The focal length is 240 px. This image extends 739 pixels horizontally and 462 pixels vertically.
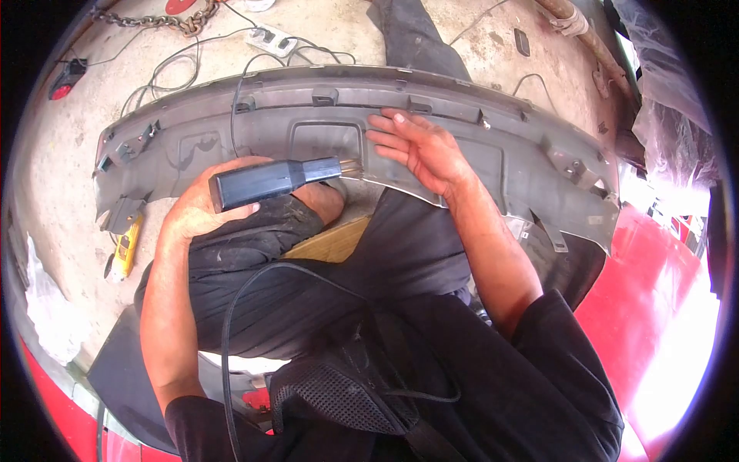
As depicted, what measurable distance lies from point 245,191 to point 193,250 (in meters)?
0.21

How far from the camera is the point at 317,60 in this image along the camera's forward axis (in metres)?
0.41

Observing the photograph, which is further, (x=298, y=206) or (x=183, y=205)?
(x=298, y=206)

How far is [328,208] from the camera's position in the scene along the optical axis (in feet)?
1.65

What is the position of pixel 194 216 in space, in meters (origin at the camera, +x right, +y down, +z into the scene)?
(-0.198, -0.029, 0.217)

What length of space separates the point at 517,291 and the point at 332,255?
0.38 meters

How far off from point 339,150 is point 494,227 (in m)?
0.26

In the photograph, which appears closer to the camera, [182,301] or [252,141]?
[182,301]

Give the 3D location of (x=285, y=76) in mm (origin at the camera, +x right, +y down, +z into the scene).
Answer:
(-117, -237, 265)

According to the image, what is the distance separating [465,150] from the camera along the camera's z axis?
34.5 centimetres

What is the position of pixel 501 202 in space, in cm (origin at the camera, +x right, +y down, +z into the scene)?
(23.5, -6.7, 35.8)

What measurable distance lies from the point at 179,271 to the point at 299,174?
0.20 meters

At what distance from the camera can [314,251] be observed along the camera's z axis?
0.50 m

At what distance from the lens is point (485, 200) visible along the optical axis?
28.1cm

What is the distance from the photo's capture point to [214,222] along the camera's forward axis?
237 mm

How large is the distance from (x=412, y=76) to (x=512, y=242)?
0.27 m

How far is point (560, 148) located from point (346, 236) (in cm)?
47.0

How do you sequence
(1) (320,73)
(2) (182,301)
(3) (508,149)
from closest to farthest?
1. (2) (182,301)
2. (1) (320,73)
3. (3) (508,149)

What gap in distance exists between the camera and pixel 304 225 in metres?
0.46

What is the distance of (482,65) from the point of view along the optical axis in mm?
509

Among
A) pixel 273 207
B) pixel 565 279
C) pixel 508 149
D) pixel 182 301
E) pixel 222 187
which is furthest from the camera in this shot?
pixel 565 279

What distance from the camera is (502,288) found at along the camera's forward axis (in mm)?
280

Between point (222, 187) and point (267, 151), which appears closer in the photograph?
point (222, 187)
